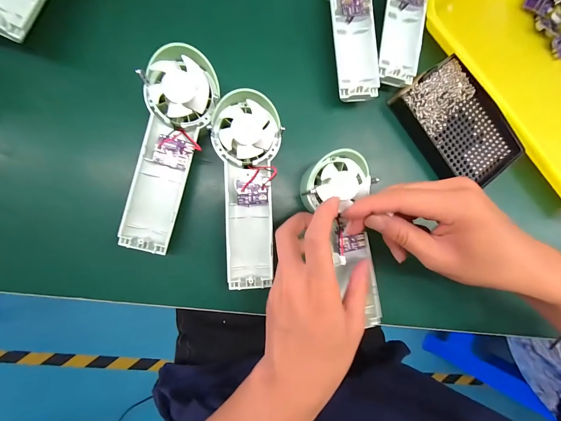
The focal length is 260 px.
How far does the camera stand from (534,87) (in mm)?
337

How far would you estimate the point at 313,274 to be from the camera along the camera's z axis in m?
0.197

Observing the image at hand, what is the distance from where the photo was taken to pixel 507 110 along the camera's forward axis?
28.0 cm

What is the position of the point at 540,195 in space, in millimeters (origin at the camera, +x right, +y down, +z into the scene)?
(327, -19, 324)

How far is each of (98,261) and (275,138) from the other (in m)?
0.447

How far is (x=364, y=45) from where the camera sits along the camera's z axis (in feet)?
0.856

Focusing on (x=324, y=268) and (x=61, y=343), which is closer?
(x=324, y=268)

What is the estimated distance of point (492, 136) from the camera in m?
0.293

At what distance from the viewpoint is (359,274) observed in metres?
0.237

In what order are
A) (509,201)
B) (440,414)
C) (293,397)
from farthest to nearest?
(509,201)
(440,414)
(293,397)

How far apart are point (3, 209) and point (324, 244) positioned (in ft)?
1.229

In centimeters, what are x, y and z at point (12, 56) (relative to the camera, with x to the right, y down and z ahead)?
(-27.3, -15.7, 26.2)

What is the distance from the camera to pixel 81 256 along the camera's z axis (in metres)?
0.446

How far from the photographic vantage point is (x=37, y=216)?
1.186ft

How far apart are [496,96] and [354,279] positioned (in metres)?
0.255

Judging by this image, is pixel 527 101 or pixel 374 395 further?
pixel 527 101

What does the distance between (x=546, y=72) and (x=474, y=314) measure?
0.316 metres

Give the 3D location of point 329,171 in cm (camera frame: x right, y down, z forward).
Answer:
(4.5, -3.6, 23.8)

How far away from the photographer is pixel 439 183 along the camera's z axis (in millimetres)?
193

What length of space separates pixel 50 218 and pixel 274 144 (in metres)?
0.376

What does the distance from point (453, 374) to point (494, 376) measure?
0.275 metres

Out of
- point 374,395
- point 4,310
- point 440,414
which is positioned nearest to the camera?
point 440,414

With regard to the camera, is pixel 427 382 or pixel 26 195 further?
pixel 26 195
